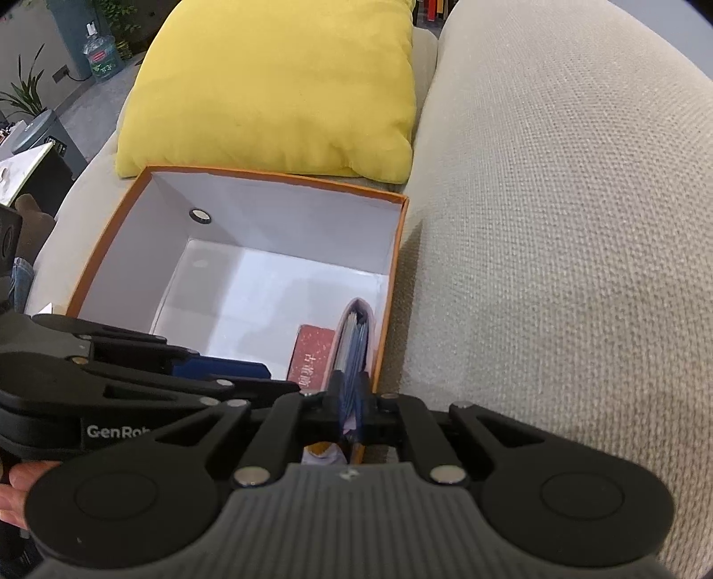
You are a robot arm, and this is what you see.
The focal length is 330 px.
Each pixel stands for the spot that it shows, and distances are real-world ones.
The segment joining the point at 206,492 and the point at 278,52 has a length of 44 centimeters.
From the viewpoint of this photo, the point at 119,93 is 138 centimeters away.
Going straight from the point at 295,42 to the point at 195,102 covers 15 centimeters.
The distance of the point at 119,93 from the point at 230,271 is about 222 centimeters.
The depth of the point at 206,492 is 5 centimeters.
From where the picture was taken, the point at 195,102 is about 33 centimeters away.
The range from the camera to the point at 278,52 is 31 centimeters.
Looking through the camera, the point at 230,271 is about 33 centimeters away.
